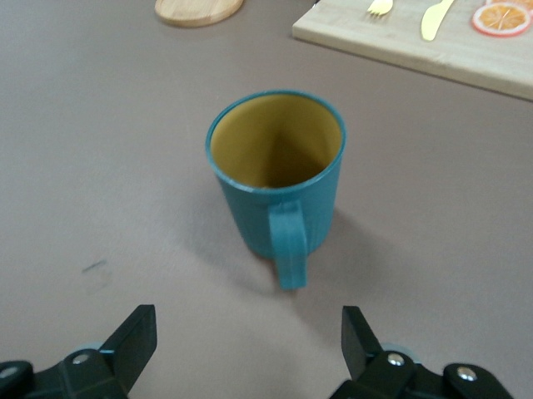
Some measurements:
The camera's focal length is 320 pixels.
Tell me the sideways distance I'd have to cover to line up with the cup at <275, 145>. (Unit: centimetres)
It's 1.5 cm right.
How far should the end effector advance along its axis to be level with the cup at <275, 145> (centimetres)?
The cup at <275, 145> is 9.2 cm ahead.
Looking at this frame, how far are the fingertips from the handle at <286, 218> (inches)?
Something like 2.3 in.
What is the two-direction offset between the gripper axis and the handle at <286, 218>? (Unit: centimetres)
Shift 1.9 cm right and 5.3 cm up.
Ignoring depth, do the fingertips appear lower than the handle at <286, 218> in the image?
Yes.
